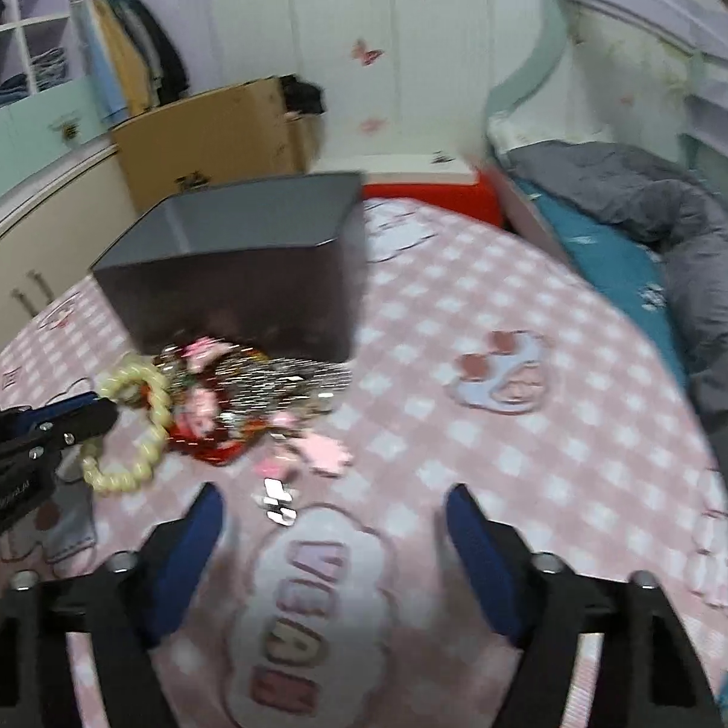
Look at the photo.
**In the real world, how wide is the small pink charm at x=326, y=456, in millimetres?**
Looks like 15 mm.

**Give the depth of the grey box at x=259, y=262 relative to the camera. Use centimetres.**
Its depth is about 14.9 cm.

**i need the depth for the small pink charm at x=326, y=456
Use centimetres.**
The camera is 15.4 cm from the small pink charm at x=326, y=456.

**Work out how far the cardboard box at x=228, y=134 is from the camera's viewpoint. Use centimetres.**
Roughly 77.5 cm.

